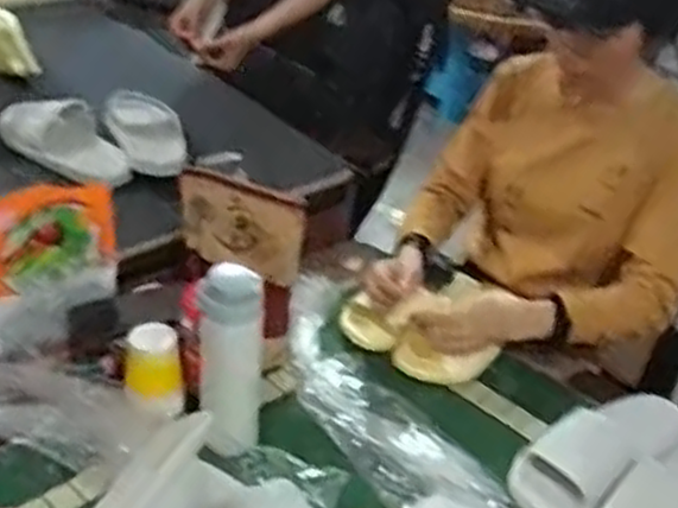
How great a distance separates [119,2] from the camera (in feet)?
6.432

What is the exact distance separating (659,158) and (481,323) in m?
0.335

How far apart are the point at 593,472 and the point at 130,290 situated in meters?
0.618

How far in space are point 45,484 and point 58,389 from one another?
0.148m

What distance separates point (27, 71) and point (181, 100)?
0.831 feet

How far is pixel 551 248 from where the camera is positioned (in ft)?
4.209

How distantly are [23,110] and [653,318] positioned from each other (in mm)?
933

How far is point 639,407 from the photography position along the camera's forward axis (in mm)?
1029

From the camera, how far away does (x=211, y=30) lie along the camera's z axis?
174.2 centimetres

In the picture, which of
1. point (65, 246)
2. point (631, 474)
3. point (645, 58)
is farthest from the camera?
point (645, 58)

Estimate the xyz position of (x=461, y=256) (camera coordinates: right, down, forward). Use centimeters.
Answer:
(18.7, 0.5, 136.2)

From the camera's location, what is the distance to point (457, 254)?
136.6cm

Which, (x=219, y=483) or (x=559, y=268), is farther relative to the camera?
(x=559, y=268)

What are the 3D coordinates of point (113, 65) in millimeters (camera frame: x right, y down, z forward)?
(-385, -322, 1533)

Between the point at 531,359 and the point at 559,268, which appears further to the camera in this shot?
the point at 559,268

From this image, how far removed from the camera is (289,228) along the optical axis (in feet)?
3.387

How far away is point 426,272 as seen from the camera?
1.199 meters

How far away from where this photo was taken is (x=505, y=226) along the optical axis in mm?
1323

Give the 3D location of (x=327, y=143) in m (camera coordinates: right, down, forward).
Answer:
(-0.024, -0.226, 1.823)

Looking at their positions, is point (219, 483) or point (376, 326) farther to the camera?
point (376, 326)

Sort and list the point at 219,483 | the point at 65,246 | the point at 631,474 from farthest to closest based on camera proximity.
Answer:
the point at 65,246
the point at 631,474
the point at 219,483

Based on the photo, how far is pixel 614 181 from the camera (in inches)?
46.68

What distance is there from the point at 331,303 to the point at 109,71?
0.628 metres
